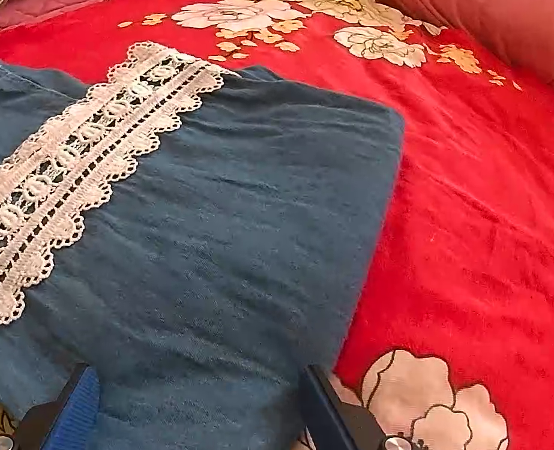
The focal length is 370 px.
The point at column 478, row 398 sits 0.112 metres from the camera.
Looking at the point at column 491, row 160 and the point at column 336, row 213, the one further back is the point at column 491, row 160.
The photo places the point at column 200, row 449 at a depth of 0.086 metres.
